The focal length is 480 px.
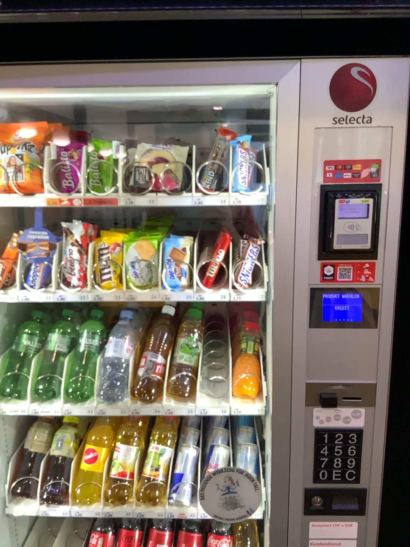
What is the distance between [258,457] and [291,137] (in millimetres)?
797

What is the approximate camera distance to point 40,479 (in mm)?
1257

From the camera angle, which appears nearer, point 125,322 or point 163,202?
point 163,202

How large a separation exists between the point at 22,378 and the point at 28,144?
0.54 meters

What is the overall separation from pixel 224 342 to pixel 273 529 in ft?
1.85

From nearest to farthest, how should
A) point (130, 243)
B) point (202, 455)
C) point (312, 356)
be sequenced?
point (312, 356)
point (130, 243)
point (202, 455)

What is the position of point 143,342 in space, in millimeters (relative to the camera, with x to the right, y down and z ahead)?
(-155, 174, 1226)

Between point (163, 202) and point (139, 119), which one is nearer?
point (163, 202)

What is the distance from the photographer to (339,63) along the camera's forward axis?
80cm

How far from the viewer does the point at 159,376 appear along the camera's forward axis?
1152 mm

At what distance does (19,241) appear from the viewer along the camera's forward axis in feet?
3.55

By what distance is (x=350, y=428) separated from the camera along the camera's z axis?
94cm

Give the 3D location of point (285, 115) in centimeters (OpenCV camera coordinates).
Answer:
(14, -27, 81)

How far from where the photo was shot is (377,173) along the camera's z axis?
835 millimetres

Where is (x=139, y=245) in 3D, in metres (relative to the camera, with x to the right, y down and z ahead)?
(-0.15, -0.06, 1.08)

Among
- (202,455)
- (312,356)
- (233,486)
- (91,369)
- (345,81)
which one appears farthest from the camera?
(202,455)

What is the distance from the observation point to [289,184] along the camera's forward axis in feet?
2.75

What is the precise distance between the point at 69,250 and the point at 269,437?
1.92 feet

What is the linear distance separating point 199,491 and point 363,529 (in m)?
0.34

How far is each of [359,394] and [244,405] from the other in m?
0.29

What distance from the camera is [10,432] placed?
49.3 inches

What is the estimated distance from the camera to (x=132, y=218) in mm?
1342

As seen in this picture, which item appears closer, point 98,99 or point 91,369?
point 98,99
